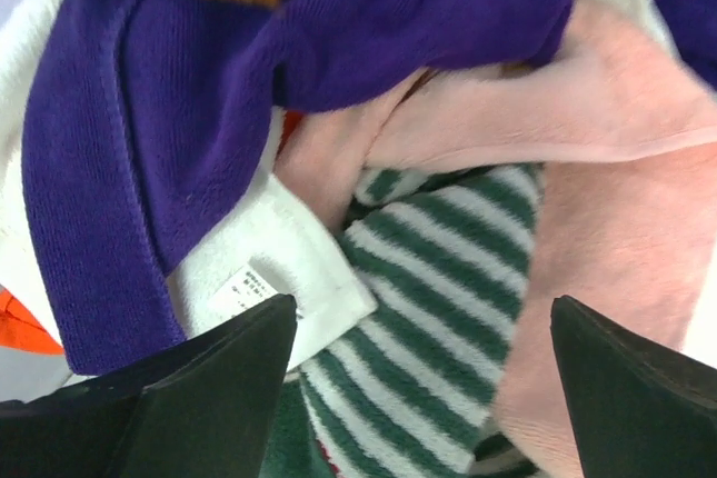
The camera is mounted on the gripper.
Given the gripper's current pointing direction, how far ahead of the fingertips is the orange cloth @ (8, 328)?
2.8 centimetres
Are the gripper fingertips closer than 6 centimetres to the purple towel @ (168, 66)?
no
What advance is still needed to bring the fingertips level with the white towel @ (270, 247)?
2.8 centimetres
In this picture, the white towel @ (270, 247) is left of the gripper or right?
left
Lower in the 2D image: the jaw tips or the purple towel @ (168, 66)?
the jaw tips
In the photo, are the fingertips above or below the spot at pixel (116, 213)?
below
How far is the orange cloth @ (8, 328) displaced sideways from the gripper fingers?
19.2 centimetres left
